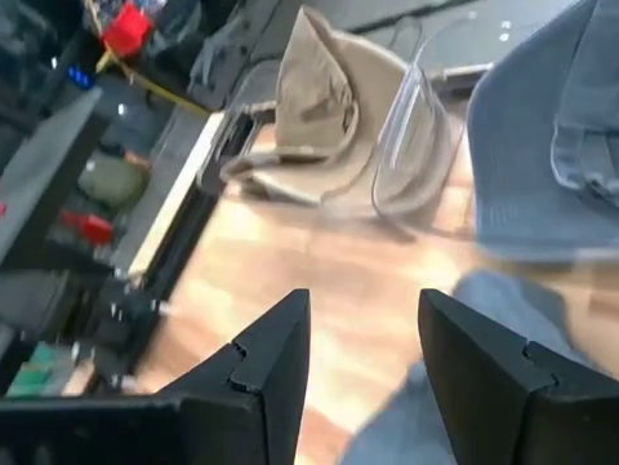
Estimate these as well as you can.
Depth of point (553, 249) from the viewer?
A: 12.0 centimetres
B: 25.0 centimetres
B

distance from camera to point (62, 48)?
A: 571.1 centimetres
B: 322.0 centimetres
B

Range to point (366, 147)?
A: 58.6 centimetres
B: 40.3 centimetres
B

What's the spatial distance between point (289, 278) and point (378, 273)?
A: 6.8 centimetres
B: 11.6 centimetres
B

